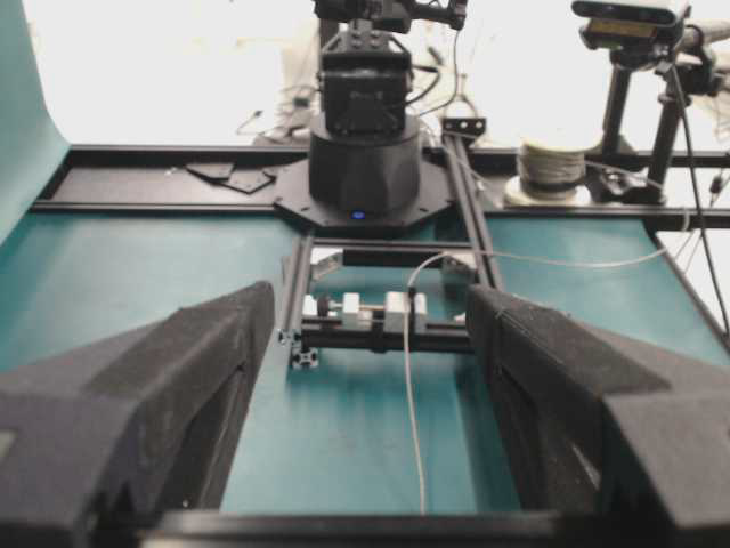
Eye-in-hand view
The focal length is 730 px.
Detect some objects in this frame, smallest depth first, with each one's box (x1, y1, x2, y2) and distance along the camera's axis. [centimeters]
- black aluminum frame: [279, 234, 473, 354]; 57.0 cm
- black metal plate: [275, 160, 453, 235]; 79.0 cm
- cable spool: [505, 139, 591, 207]; 81.0 cm
- black metal plate: [222, 171, 275, 195]; 85.6 cm
- black metal plate: [186, 163, 235, 182]; 87.7 cm

